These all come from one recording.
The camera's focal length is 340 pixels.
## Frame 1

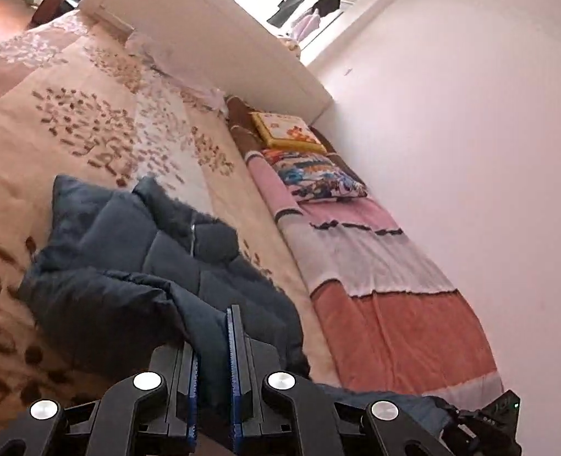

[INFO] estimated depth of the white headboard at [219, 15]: 169 cm
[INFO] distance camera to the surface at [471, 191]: 141 cm
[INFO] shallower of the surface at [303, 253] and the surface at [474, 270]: the surface at [303, 253]
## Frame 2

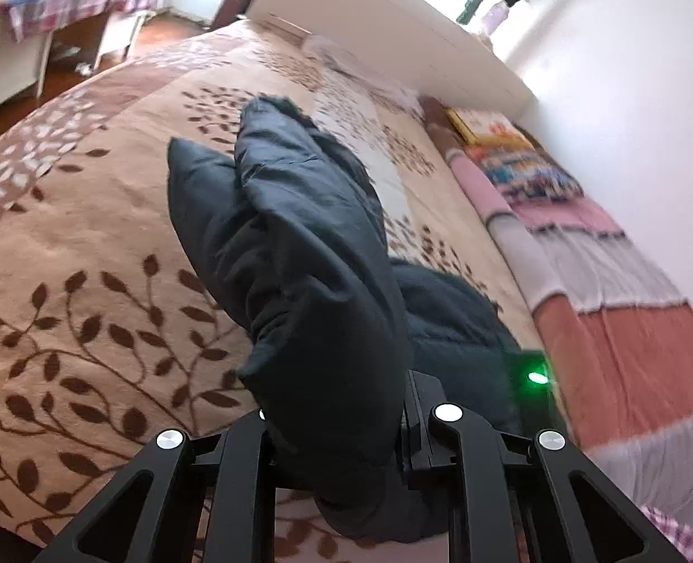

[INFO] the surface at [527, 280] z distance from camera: 74 cm
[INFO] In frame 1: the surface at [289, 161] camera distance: 149 cm
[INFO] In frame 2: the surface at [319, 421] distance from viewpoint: 8 cm
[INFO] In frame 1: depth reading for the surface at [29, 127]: 46 cm
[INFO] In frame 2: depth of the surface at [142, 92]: 46 cm
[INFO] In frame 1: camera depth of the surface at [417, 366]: 87 cm
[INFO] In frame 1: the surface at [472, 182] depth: 142 cm
